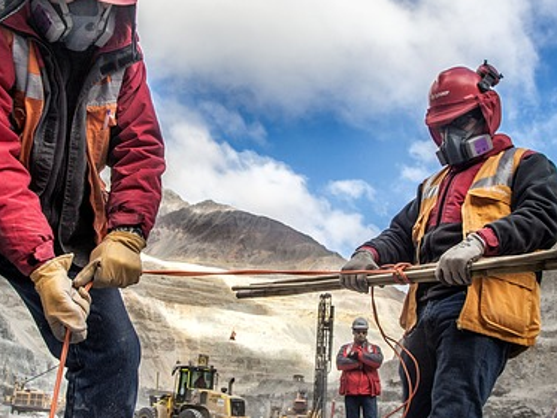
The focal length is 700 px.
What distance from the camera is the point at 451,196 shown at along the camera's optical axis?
3047 mm

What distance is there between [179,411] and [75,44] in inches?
529

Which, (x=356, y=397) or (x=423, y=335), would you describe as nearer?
(x=423, y=335)

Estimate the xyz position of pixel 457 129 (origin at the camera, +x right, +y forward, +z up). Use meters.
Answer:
(0.82, 3.19, 0.37)

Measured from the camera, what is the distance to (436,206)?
3.11 meters

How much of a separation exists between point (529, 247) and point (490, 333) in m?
0.41

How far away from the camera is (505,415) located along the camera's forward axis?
51.9 ft

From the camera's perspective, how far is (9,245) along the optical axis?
1.85 meters

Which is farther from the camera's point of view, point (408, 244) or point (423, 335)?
point (408, 244)

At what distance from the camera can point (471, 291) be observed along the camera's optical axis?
8.41ft

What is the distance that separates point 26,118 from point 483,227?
5.56 ft

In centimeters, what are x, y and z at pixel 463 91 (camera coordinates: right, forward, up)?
(84, 315, 53)

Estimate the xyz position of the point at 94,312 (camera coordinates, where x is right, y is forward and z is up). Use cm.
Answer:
(-55, 210, -31)

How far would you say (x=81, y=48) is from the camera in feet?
7.22

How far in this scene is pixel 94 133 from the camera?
2258 mm

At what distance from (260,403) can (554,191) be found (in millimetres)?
30737

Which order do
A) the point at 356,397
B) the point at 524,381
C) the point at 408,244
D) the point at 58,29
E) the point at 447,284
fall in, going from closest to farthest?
the point at 58,29 < the point at 447,284 < the point at 408,244 < the point at 356,397 < the point at 524,381

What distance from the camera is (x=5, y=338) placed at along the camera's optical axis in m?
29.8

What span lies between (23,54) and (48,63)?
8 cm

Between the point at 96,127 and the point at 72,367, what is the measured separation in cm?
76

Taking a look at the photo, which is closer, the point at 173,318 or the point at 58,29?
the point at 58,29

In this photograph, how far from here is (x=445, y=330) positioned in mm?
2683

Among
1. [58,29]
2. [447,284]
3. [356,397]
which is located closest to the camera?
[58,29]
